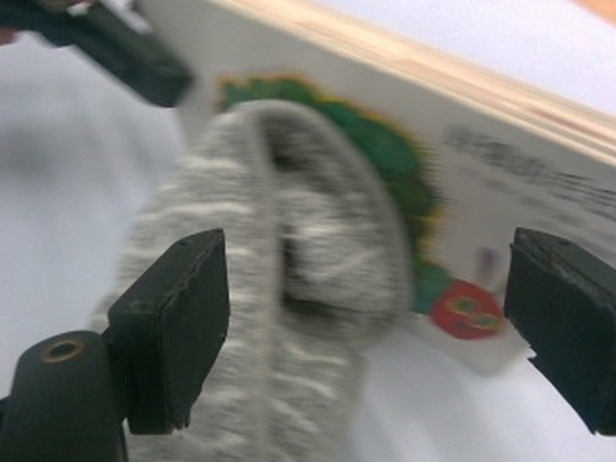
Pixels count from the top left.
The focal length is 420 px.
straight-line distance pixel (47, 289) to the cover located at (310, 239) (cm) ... 15.9
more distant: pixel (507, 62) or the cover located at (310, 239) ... pixel (507, 62)
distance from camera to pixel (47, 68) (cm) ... 32.5
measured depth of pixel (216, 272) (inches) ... 3.6
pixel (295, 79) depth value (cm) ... 13.2
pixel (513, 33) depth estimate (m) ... 0.326
